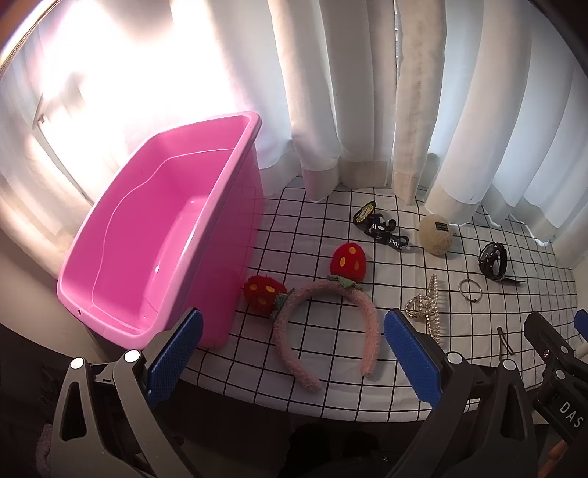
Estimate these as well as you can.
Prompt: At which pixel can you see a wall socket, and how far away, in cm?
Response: Not visible

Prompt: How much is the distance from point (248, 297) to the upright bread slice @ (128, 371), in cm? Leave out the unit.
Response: Not visible

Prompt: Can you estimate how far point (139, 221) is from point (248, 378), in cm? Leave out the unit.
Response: 33.4

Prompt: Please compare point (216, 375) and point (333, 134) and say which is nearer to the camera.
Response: point (216, 375)

